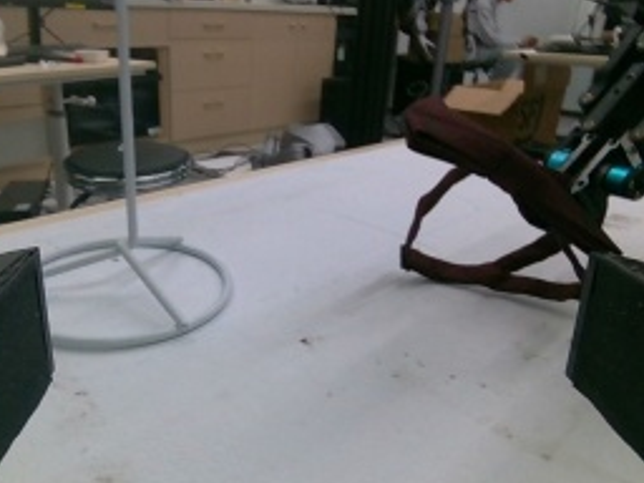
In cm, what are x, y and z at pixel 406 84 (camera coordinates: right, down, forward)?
(54.9, -105.3, 373.6)

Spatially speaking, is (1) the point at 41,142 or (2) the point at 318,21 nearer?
(1) the point at 41,142

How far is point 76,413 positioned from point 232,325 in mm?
98

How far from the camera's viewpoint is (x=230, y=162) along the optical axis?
9.398 feet

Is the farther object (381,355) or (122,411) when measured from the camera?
(381,355)

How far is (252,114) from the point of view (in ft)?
10.758

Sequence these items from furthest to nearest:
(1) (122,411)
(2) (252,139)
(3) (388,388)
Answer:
(2) (252,139), (3) (388,388), (1) (122,411)

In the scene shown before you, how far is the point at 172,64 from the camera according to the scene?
2.777 meters

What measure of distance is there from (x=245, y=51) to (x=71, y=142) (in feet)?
3.744

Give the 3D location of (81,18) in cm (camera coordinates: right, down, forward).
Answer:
(-101.3, -94.4, 218.1)

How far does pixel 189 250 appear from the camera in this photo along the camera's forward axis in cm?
37.7

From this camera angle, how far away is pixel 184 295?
1.060ft

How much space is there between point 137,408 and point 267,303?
113mm

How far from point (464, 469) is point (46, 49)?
1839 millimetres

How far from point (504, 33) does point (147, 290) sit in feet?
14.619

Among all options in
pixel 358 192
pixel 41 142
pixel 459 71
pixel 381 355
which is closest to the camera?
pixel 381 355

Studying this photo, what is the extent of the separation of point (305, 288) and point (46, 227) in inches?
8.36

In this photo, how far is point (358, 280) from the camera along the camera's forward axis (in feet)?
1.189

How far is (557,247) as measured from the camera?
1.098 ft

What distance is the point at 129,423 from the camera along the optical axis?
0.219m

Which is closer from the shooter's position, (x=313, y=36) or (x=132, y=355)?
(x=132, y=355)

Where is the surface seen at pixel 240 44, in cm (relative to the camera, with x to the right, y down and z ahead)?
(-46.7, -112.1, 304.7)

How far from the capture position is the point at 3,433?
0.228 feet
